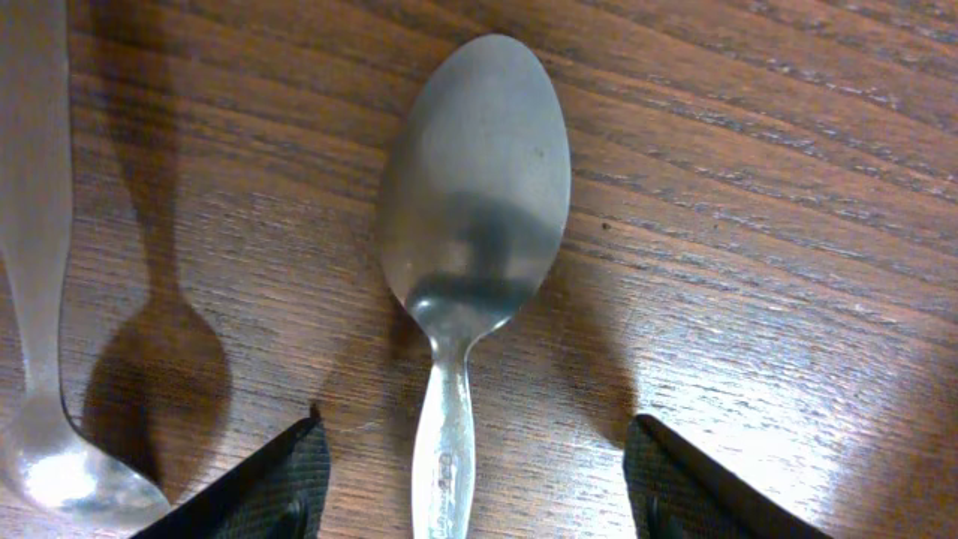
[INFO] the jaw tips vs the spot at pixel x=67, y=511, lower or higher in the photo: Higher.
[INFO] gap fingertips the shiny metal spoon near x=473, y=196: 5.0 cm.
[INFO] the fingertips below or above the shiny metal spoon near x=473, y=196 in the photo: Below.
